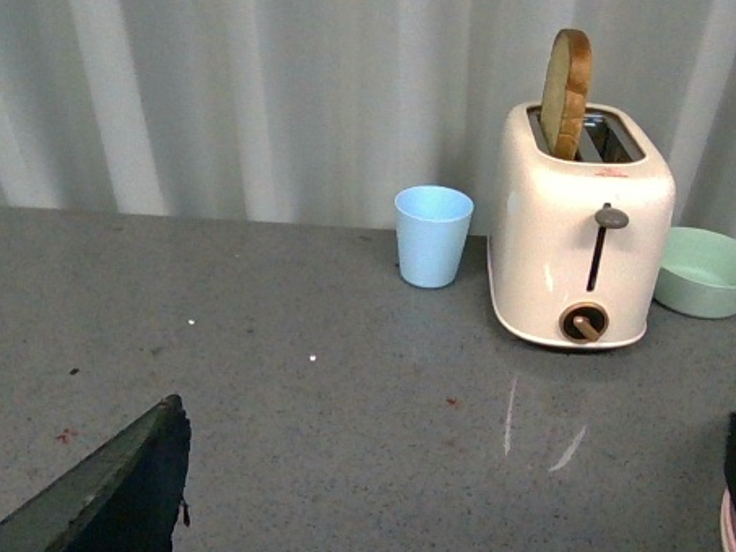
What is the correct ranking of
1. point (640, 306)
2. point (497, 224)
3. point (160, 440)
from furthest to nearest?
point (497, 224) → point (640, 306) → point (160, 440)

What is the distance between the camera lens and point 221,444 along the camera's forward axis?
47.0 centimetres

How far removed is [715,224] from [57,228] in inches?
30.09

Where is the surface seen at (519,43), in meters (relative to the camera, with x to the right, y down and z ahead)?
(0.151, -0.232, 0.642)

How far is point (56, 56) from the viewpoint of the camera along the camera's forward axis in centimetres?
72.9

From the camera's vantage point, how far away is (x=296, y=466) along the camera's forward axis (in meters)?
0.452

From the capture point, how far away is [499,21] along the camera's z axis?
2.098 ft

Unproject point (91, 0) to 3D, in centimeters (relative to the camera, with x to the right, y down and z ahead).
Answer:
(-27.7, -27.7, 66.3)

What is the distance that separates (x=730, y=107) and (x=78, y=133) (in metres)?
0.731

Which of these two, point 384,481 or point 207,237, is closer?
point 384,481

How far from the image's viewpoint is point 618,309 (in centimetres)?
52.5

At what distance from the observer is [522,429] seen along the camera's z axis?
48.2cm

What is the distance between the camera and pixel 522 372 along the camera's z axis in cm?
54.0

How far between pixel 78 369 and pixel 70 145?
358 millimetres

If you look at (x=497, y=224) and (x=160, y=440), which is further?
(x=497, y=224)

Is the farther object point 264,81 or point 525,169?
point 264,81

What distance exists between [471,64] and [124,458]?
658 millimetres

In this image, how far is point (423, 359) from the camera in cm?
55.5

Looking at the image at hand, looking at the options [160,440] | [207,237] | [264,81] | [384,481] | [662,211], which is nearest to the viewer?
[160,440]

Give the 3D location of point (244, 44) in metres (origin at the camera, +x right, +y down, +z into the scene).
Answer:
(-0.125, -0.235, 0.666)

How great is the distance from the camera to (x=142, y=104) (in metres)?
0.721

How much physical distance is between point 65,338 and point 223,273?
16.4 centimetres

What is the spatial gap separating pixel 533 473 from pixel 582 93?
296 millimetres
